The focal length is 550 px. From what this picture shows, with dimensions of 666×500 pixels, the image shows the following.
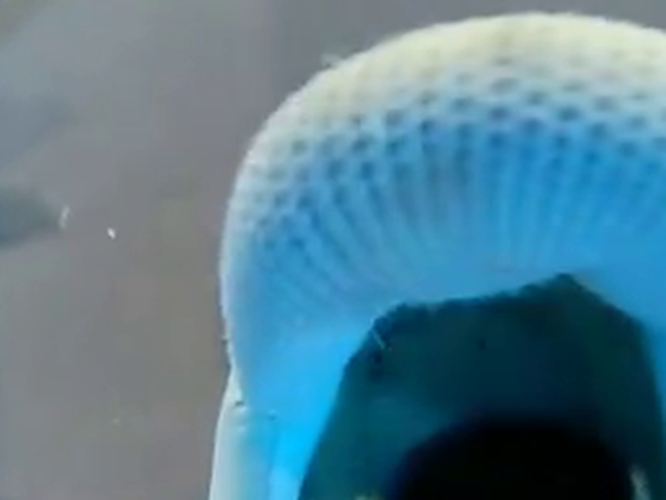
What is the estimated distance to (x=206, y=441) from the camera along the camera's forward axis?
0.138 meters

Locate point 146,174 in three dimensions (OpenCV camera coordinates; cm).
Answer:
(-5.9, -2.5, 16.4)

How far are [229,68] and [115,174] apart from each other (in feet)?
0.156

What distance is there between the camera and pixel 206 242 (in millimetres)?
153

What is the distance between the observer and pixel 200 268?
0.496 ft

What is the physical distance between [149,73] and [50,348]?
9.2 cm

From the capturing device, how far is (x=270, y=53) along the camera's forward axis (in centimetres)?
17.0

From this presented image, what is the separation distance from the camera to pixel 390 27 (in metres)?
0.166

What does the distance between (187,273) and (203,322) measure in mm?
15

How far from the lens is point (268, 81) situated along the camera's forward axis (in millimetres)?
166

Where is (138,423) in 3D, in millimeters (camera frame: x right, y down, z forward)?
(-57, 44, 142)

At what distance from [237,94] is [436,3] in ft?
0.225

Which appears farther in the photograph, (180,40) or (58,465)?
(180,40)

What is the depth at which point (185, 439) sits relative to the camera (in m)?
0.139

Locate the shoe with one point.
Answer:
[553,205]

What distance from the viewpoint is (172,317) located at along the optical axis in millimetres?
149
